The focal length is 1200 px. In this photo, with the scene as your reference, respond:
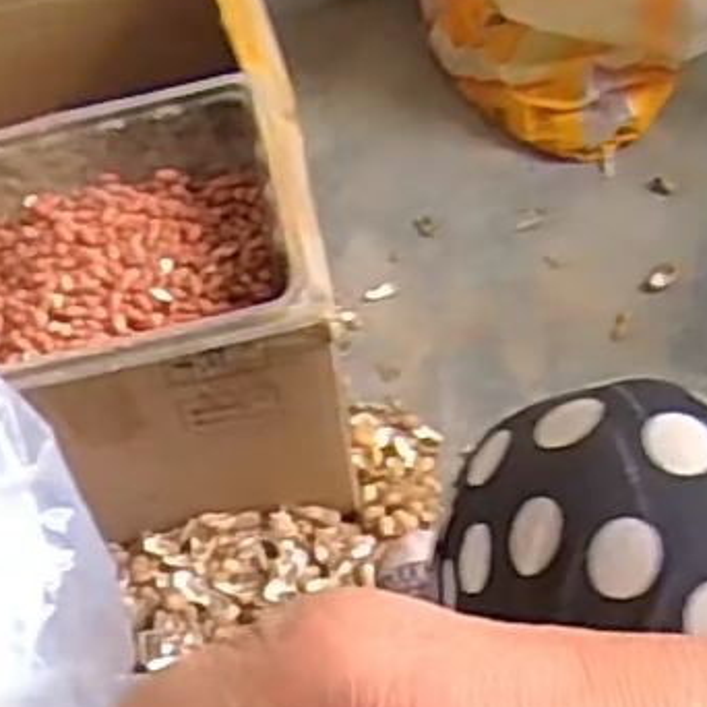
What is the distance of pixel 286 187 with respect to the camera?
803mm

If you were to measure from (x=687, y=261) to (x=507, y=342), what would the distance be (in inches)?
7.62

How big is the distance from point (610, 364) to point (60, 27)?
1.822 feet

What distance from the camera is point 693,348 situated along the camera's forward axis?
1083 mm

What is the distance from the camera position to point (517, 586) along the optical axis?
1.305 ft

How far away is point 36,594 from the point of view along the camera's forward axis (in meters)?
0.575

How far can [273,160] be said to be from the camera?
0.821 m

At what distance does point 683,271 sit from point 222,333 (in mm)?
553

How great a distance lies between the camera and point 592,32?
46.22 inches

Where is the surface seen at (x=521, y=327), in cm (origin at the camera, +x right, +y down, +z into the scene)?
(15.4, -2.3, 110.0)

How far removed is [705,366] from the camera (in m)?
1.070

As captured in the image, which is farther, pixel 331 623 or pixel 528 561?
pixel 528 561

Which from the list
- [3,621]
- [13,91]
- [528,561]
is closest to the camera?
[528,561]

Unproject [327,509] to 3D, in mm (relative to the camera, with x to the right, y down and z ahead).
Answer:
(-20, 121, 921)

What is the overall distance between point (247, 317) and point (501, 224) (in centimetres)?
48.2

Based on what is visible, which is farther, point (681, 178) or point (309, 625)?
point (681, 178)

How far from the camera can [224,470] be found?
92.2 cm

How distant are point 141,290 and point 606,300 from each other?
1.569ft

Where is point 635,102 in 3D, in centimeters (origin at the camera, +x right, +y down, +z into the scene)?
(28.2, -25.0, 121.8)

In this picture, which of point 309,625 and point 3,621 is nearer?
point 309,625

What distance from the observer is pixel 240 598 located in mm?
862

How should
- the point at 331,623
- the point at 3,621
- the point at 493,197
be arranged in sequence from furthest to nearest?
the point at 493,197, the point at 3,621, the point at 331,623
